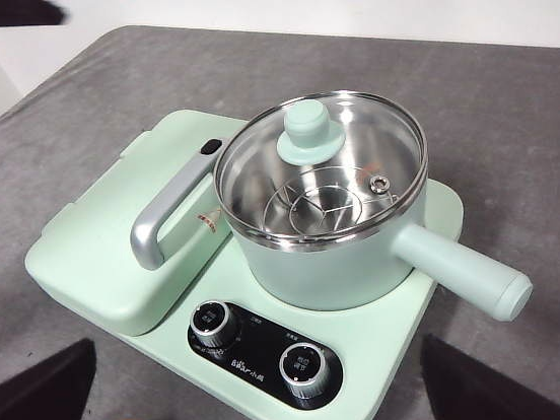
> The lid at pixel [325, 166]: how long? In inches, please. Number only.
5.9
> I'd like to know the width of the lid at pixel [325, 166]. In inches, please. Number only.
4.1
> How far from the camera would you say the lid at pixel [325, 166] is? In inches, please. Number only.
12.7
